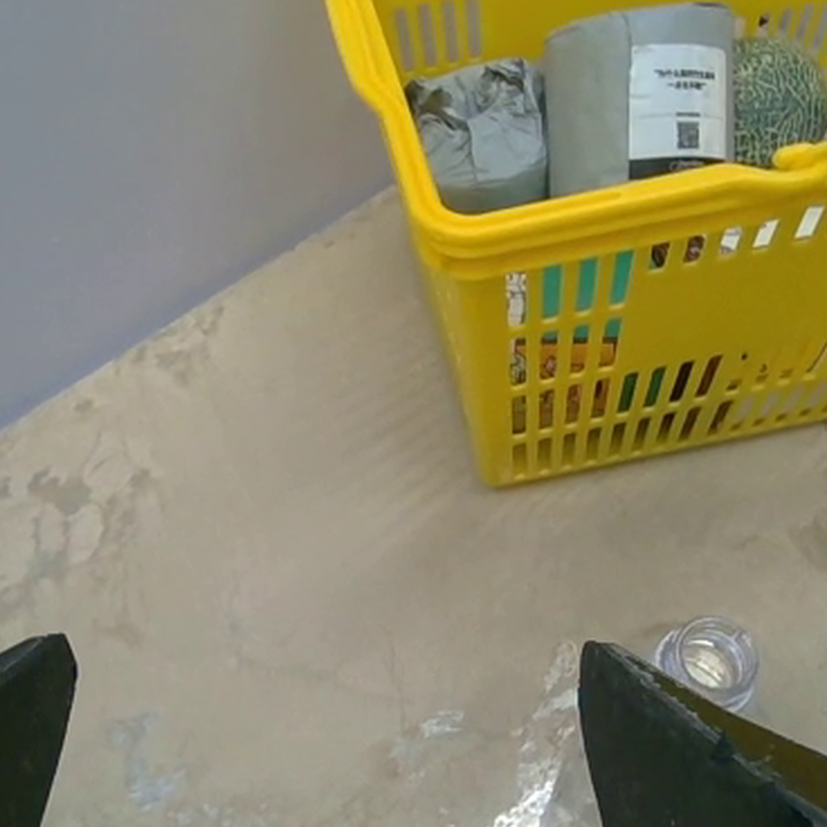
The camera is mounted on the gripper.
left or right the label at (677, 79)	Right
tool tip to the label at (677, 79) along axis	40.0 cm
